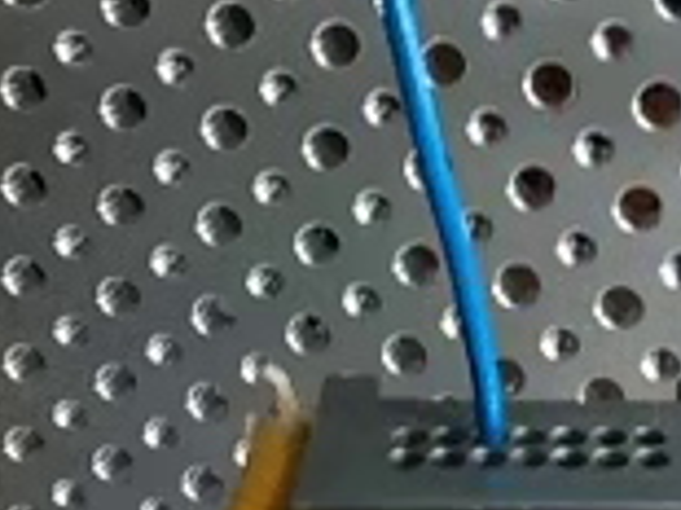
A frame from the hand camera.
From where the picture was taken, pixel 406,239 is about 255mm away.
The scene depth at pixel 599,305 is 250mm.
Relative to the camera, pixel 555,349 sits at a depth of 257mm.
